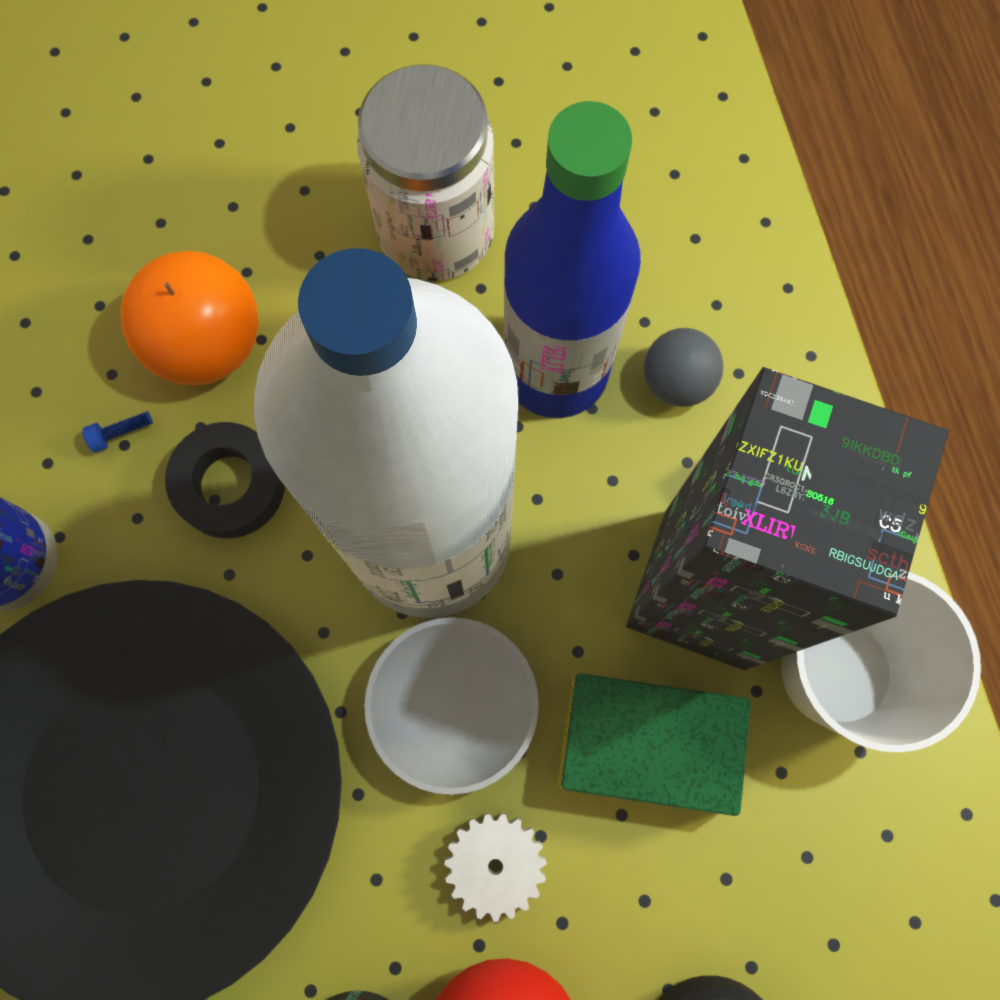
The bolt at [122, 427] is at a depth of 59 cm.
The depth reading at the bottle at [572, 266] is 44 cm.
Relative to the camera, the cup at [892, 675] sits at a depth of 56 cm.
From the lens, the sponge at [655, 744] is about 52 cm away.
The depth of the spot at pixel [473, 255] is 60 cm.
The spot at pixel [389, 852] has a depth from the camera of 54 cm.
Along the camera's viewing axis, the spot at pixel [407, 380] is 30 cm out.
